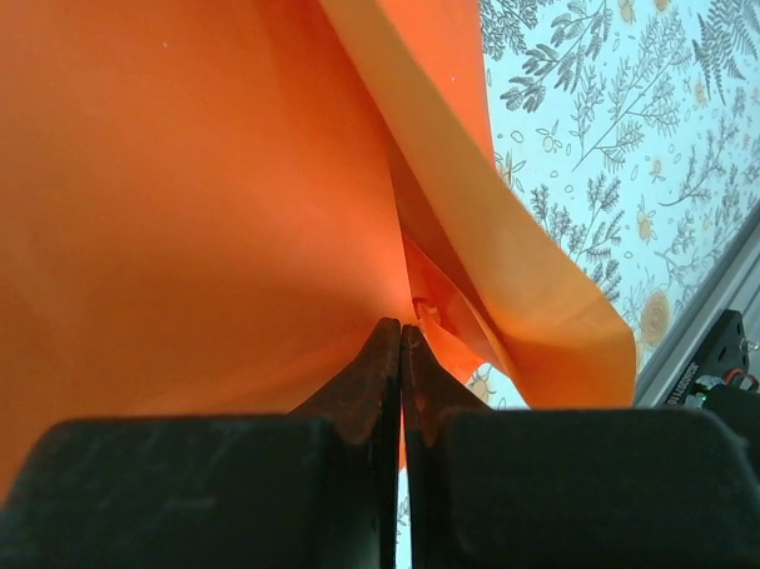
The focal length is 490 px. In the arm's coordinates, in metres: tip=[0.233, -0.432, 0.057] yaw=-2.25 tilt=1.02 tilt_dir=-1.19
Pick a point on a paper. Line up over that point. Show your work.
Paper: pixel (189, 181)
Going straight down, the gripper lands at: (340, 318)
Gap right in the picture ≈ -0.051 m
Gap up in the picture ≈ 0.045 m
Picture right, in the arm's axes = (cos(yaw), sin(yaw)) = (cos(-2.25), sin(-2.25)) = (-0.628, -0.778)
Picture up, in the arm's axes = (-sin(yaw), cos(yaw)) = (0.778, -0.628)
Move = gap right × picture right + gap up × picture up = -0.051 × (-0.628, -0.778) + 0.045 × (0.778, -0.628) = (0.067, 0.011) m
New position = tip + move = (0.233, -0.432) + (0.067, 0.011) = (0.300, -0.421) m
Length of the move = √(0.067² + 0.011²) = 0.068 m
Lined up before moving (within 0.02 m)? 0.068 ≥ 0.02, so no
